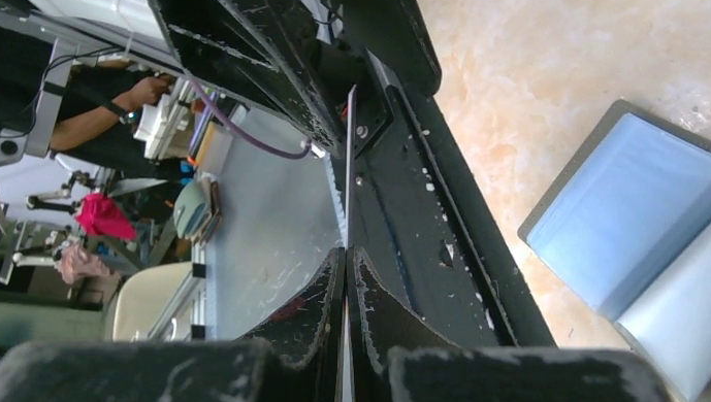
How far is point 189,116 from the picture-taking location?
1.314 metres

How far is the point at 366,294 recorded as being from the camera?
0.327 feet

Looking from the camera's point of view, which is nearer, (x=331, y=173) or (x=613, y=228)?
(x=613, y=228)

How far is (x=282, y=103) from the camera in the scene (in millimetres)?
167

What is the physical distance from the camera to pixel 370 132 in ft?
1.520

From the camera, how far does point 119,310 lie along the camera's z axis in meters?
1.394

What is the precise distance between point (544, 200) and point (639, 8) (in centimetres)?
13.0

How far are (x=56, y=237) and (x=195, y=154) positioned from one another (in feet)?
8.780

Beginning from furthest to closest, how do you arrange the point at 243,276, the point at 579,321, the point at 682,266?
the point at 243,276 > the point at 579,321 > the point at 682,266

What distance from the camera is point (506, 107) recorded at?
33.7 cm

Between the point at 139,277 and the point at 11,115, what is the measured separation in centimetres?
81.2

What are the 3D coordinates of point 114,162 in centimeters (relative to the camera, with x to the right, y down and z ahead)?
(-79.6, -12.8, 146.8)

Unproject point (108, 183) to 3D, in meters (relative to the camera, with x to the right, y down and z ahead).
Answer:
(-1.519, -0.105, 2.744)

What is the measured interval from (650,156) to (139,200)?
125.84 inches

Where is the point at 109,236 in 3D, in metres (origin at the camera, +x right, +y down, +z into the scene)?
(-1.517, 0.219, 2.758)

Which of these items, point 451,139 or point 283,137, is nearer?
point 451,139

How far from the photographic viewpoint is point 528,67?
0.328 meters

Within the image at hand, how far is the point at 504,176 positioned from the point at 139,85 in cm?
129.8

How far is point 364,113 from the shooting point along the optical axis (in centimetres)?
48.1

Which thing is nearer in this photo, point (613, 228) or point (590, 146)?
point (613, 228)

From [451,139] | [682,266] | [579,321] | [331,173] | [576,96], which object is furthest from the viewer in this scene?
[331,173]

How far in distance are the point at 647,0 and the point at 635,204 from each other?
0.133 meters

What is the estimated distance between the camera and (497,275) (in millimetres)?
314
